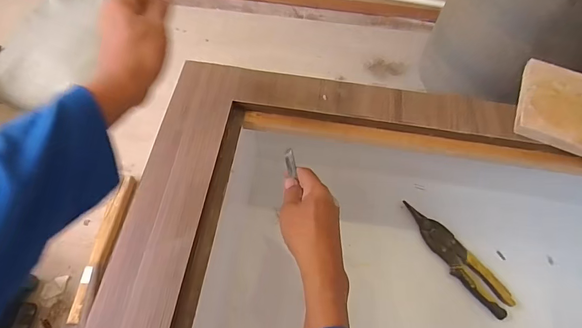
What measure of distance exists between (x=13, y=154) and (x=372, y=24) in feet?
2.961

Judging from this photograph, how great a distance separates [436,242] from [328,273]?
1.141 ft

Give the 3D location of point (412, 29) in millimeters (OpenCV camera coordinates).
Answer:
(316, -349, 942)

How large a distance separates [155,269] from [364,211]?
17.29 inches

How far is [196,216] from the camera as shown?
1.412 ft

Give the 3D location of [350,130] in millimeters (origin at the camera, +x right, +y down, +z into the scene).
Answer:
(86, -49, 521)

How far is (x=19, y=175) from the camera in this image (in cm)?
25.0

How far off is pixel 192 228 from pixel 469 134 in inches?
15.27

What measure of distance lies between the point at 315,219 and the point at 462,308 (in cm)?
37.4

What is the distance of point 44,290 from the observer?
611 mm

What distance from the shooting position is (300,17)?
0.976 meters

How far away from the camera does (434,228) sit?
0.655 meters

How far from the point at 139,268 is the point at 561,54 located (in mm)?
700

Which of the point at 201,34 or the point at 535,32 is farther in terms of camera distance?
the point at 201,34

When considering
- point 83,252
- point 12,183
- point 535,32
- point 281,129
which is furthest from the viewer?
point 83,252

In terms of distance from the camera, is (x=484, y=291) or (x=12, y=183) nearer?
(x=12, y=183)

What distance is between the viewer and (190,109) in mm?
503

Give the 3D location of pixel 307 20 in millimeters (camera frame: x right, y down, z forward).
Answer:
(43, -387, 975)

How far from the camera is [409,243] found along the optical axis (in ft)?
2.194

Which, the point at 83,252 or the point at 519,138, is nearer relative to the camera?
the point at 519,138

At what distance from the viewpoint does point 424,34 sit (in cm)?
93.2

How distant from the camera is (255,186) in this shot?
0.698m

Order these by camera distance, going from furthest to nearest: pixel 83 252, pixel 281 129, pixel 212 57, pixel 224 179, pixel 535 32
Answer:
pixel 212 57
pixel 83 252
pixel 535 32
pixel 281 129
pixel 224 179
